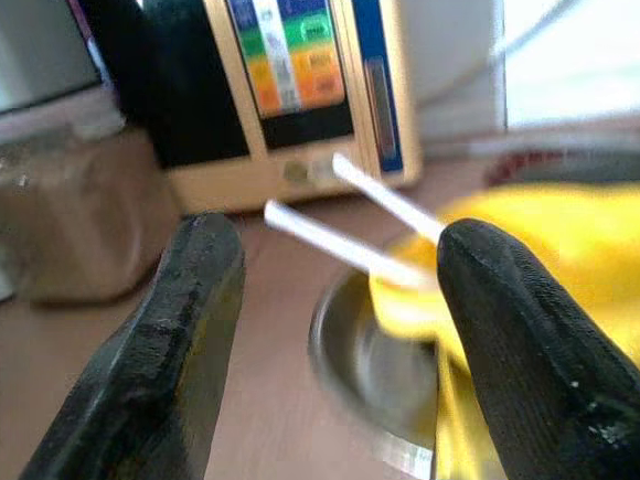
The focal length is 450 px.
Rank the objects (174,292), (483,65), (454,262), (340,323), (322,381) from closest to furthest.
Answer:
(174,292) → (454,262) → (322,381) → (340,323) → (483,65)

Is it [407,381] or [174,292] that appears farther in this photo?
[407,381]

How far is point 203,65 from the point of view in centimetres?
32.8

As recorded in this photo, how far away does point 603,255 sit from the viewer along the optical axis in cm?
19.3

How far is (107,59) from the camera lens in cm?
34.0

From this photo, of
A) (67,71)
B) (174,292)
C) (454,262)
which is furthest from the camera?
(67,71)

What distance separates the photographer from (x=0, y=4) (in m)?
0.27

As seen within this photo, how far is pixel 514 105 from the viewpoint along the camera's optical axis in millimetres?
471

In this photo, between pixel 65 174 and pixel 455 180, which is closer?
pixel 65 174

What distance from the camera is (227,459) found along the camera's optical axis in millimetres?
195

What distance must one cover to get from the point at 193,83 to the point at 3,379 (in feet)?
0.79

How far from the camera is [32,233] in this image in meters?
0.30

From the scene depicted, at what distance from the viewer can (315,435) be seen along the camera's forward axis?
195 millimetres

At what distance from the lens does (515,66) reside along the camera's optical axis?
0.45m

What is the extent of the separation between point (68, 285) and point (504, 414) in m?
0.32

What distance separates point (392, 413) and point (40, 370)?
0.753 ft

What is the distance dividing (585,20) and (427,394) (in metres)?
0.42

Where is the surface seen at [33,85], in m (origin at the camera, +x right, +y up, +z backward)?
(-0.191, 0.103, -0.288)

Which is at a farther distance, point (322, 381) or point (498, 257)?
point (322, 381)

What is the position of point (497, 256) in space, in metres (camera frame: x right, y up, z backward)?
(0.035, -0.003, -0.086)

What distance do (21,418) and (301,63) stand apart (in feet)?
0.94

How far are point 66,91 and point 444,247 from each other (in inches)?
12.52

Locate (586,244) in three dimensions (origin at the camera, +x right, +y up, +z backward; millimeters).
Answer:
(122, -2, -202)
